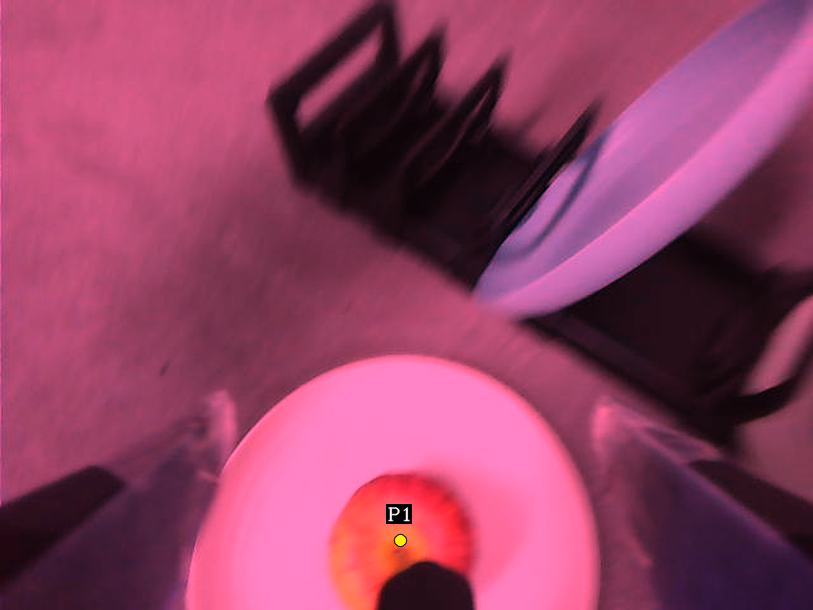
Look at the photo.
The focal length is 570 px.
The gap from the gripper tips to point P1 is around 0.137 m.
